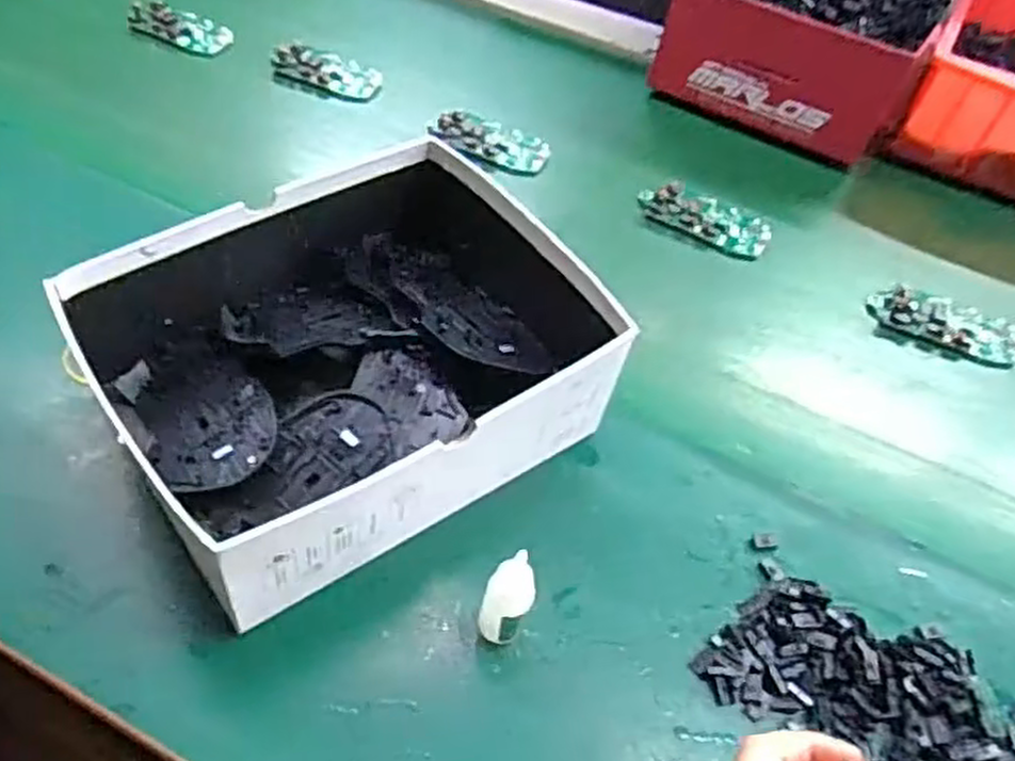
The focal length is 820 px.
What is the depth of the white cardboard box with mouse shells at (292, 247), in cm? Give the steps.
Endpoints: (147, 491), (570, 250)
Physical size ≈ 26.9 cm
Apparent size = √((570 − 147)² + (491 − 250)²) = 487 px
Distance from the camera = focal length × physical size ÷ apparent size = 820 × 26.9 ÷ 487 = 45.3 cm
